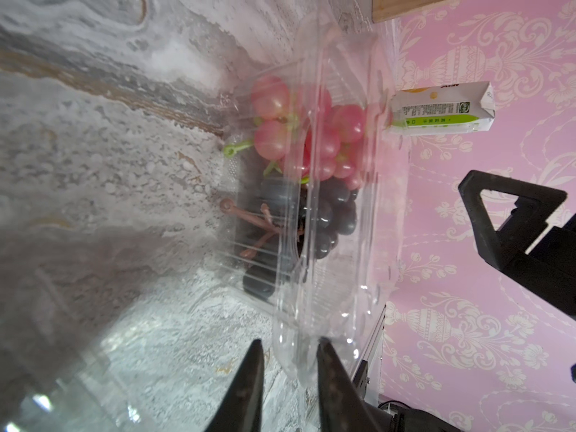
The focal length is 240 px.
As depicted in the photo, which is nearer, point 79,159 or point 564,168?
point 79,159

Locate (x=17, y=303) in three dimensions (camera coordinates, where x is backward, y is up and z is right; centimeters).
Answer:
(-7.0, -2.3, -7.6)

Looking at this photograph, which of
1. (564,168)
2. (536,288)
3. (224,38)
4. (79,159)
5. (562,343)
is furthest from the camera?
(562,343)

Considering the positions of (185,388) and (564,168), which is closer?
(185,388)

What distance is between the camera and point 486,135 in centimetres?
49.6

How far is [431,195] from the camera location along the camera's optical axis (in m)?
0.56

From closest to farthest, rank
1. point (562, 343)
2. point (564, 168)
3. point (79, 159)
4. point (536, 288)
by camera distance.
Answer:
point (79, 159) → point (536, 288) → point (564, 168) → point (562, 343)

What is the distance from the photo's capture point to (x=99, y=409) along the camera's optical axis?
3.56 inches

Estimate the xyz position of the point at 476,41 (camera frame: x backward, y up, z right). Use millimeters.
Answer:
(-480, 331, 384)

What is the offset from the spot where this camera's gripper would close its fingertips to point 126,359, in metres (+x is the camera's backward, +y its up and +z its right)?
(-0.001, -0.003, -0.065)

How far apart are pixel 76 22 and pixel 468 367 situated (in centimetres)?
81.7

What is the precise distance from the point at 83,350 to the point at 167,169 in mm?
67

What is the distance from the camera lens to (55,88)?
0.07 metres

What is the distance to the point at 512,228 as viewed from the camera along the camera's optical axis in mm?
182

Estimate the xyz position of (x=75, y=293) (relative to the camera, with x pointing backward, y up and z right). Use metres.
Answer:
(-0.081, -0.024, -0.069)

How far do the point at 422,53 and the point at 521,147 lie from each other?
0.27m

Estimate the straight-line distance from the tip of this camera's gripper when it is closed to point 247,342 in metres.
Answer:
0.08

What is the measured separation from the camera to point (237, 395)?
0.222 feet

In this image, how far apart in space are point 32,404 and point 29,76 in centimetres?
9.0

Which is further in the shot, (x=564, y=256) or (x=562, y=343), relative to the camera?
(x=562, y=343)

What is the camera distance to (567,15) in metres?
0.41

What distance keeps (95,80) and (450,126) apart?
0.34m

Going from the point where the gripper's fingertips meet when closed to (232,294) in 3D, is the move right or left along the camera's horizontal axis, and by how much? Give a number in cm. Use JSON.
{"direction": "left", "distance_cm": 3.4}

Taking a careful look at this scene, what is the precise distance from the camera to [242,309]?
0.15 metres

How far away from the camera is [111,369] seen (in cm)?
9.2

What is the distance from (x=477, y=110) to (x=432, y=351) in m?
0.58

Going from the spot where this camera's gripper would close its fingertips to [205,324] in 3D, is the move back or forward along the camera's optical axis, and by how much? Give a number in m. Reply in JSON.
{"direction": "forward", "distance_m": 0.033}
